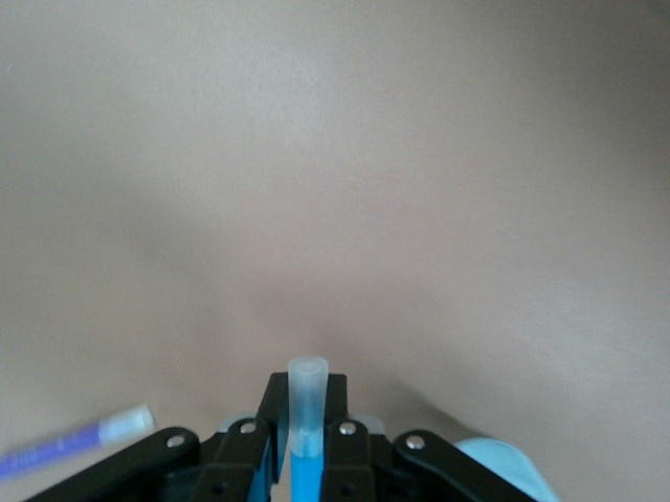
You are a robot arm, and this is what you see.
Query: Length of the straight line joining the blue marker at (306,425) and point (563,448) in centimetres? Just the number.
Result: 24.6
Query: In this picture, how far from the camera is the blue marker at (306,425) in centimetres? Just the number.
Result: 14.7
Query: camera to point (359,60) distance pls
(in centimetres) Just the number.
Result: 28.0
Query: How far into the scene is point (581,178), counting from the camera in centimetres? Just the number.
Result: 28.0
